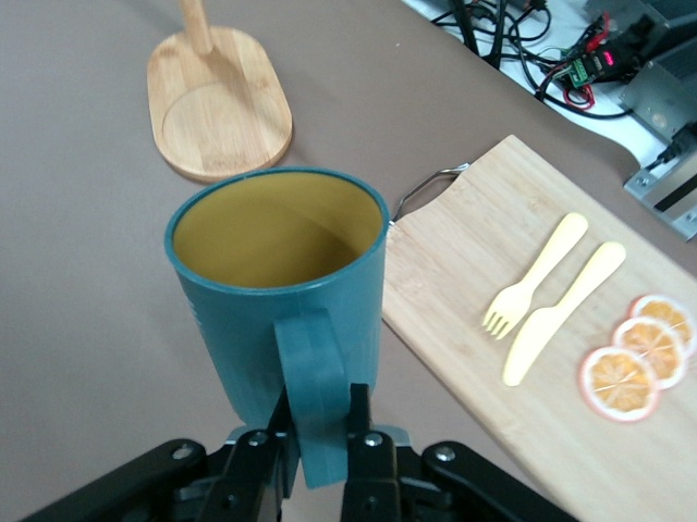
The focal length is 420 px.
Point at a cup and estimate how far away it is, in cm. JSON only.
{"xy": [277, 293], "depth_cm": 13.2}
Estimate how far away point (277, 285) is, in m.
0.215
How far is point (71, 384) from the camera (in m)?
0.318
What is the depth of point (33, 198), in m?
0.383
